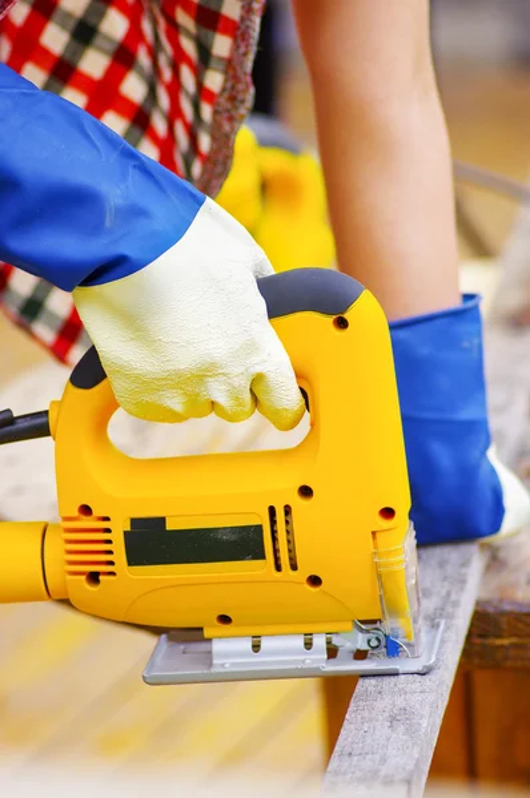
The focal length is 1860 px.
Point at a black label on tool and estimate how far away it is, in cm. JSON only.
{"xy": [191, 543], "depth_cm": 106.4}
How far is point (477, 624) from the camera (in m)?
1.224
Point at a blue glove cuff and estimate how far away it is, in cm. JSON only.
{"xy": [446, 424], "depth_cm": 119.8}
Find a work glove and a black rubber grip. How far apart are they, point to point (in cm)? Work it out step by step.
Work glove: at (195, 331), depth ≈ 99.4 cm
Black rubber grip: at (276, 301), depth ≈ 102.7 cm
Difference in the image plane ≈ 4.7 cm
Depth difference = 102.7 − 99.4 = 3.3 cm
Total distance = √(difference in the image plane² + depth difference²) = √(4.7² + 3.3²) = 5.7 cm
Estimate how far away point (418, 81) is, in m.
1.205
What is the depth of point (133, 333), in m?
0.997
